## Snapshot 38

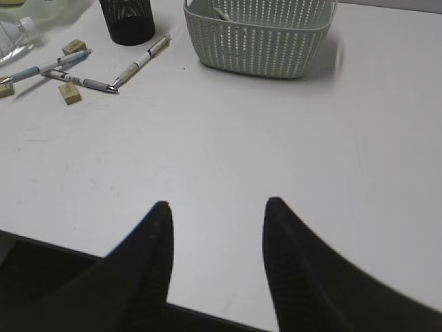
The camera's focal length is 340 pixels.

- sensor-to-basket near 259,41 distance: 453 millimeters
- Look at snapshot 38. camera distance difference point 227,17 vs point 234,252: 212 millimeters
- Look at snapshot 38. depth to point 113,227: 366 millimeters
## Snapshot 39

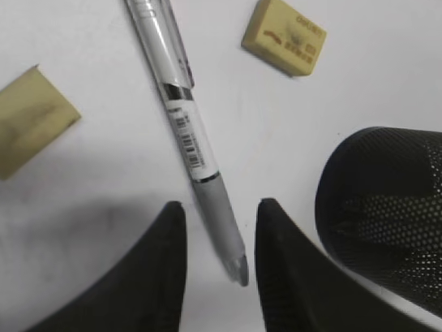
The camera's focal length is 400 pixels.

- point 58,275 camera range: 144 millimeters
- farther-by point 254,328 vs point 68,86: 43 millimeters
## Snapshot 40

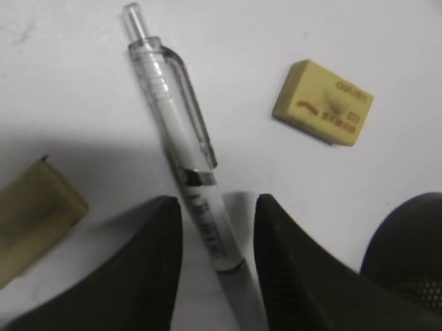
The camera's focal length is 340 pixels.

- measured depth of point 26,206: 96 millimeters
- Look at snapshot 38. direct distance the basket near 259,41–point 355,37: 210 millimeters
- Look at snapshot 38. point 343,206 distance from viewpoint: 372 millimeters
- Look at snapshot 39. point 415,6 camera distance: 190 millimeters
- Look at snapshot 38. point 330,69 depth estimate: 517 millimeters
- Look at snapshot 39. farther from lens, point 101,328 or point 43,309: point 43,309
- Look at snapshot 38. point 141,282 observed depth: 76 millimeters
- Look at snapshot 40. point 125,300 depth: 64 millimeters
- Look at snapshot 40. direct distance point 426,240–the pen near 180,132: 94 millimeters
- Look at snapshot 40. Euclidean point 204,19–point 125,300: 88 millimeters
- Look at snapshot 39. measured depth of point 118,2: 139 millimeters
